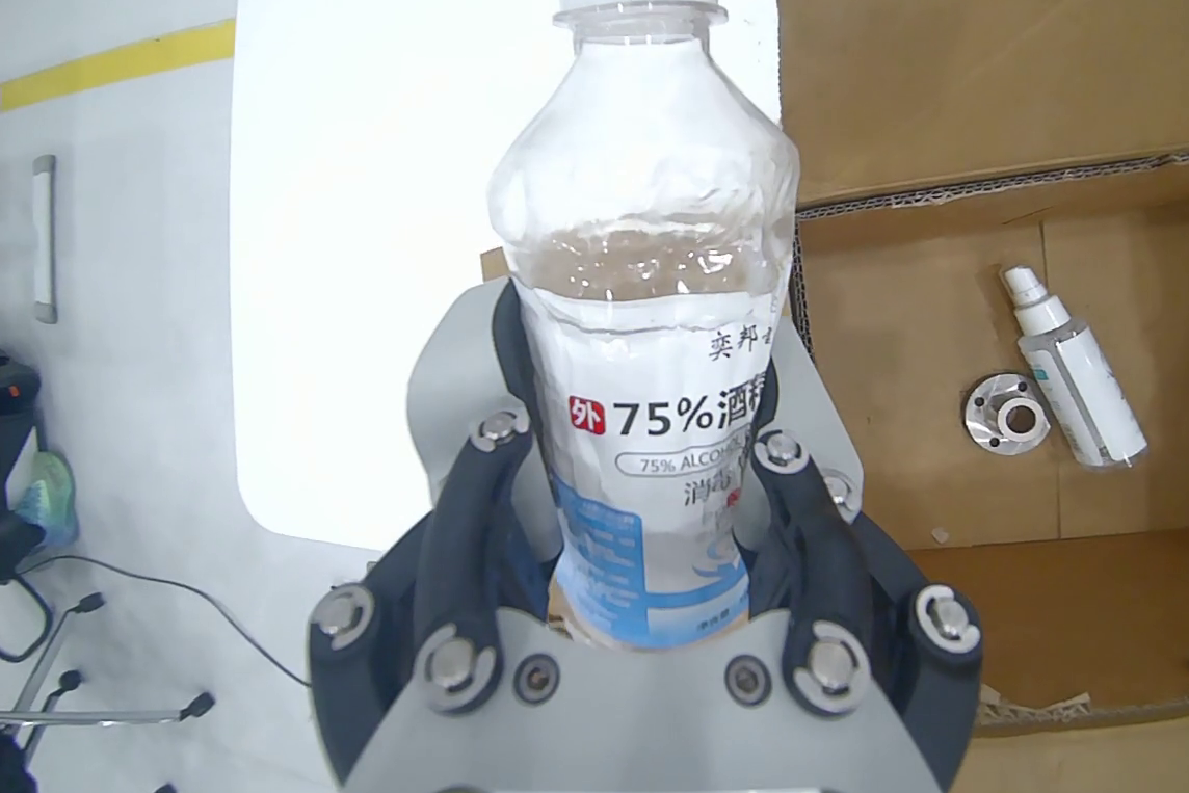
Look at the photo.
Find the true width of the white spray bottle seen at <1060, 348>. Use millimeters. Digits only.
40
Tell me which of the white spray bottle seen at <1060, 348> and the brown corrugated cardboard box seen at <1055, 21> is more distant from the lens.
white spray bottle
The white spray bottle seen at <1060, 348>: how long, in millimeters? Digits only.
136
